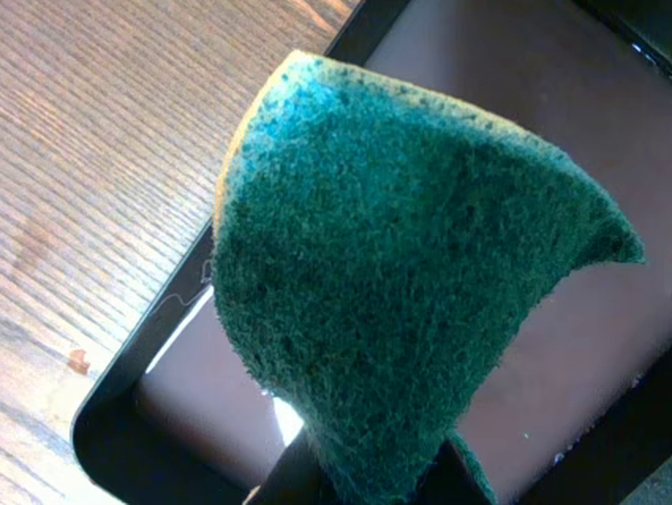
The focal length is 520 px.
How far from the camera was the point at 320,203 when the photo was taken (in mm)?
63

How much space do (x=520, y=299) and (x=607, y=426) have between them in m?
0.192

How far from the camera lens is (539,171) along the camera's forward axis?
0.064m

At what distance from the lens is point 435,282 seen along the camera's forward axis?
62 millimetres

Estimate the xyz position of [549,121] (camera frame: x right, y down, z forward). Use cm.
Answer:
(8.4, -5.2, 19.5)

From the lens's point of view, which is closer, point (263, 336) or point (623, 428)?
point (263, 336)

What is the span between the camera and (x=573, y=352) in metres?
0.216

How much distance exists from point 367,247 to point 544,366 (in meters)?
0.186

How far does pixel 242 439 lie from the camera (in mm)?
247

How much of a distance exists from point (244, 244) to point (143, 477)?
202mm

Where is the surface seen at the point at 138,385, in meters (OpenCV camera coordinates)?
(-0.090, 0.061, 0.242)

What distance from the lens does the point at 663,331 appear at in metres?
0.209

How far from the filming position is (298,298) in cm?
6.5

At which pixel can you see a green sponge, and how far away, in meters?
(399, 258), 0.062 meters

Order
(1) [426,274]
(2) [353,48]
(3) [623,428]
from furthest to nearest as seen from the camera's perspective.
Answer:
(3) [623,428], (2) [353,48], (1) [426,274]

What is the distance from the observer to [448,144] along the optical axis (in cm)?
6.2

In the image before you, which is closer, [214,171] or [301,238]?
[301,238]

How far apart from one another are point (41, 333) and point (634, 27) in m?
0.282
